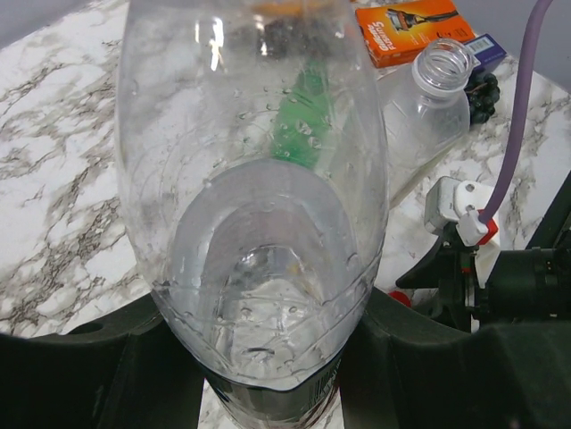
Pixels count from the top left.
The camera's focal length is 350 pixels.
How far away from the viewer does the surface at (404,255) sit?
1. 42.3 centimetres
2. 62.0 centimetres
1
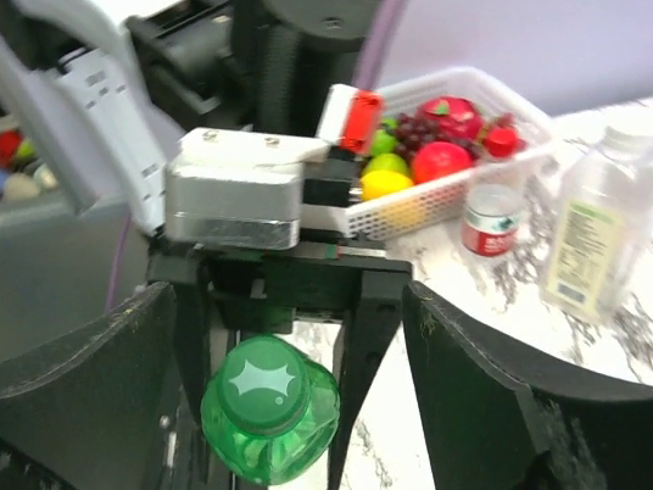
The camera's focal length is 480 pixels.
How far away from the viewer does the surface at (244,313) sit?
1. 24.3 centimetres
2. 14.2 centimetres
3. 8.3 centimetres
1
